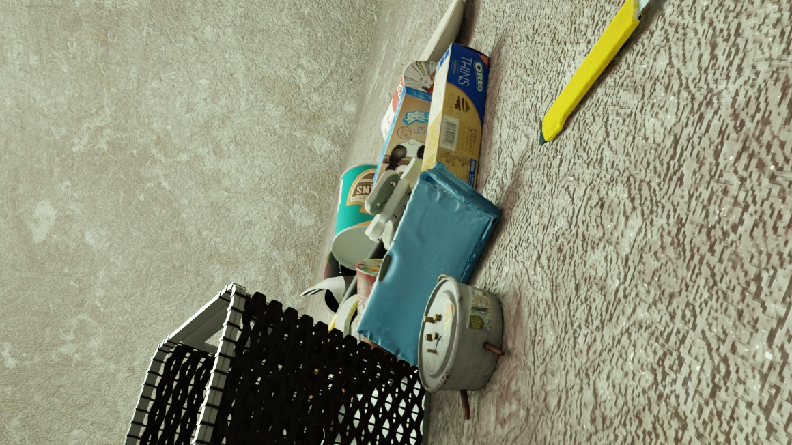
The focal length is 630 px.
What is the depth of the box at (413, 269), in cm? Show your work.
Endpoints: (466, 183), (383, 348)
True size: about 19.7 cm
Apparent size = sqrt((466 - 383)^2 + (348 - 183)^2) = 185 px
Distance from the camera = focal length * true size / apparent size = 630 * 19.7 / 185 = 67.1 cm
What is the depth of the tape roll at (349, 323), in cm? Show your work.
Endpoints: (354, 294), (369, 350)
True size: about 7.7 cm
Apparent size = sqrt((369 - 354)^2 + (350 - 294)^2) = 58 px
Distance from the camera = focal length * true size / apparent size = 630 * 7.7 / 58 = 83.6 cm
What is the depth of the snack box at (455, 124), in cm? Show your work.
Endpoints: (467, 46), (449, 171)
True size: about 15.2 cm
Apparent size = sqrt((467 - 449)^2 + (171 - 46)^2) = 126 px
Distance from the camera = focal length * true size / apparent size = 630 * 15.2 / 126 = 76.0 cm
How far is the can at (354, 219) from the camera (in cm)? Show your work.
Endpoints: (355, 166), (352, 270)
True size: about 16.5 cm
Apparent size = sqrt((355 - 352)^2 + (270 - 166)^2) = 104 px
Distance from the camera = focal length * true size / apparent size = 630 * 16.5 / 104 = 100.0 cm
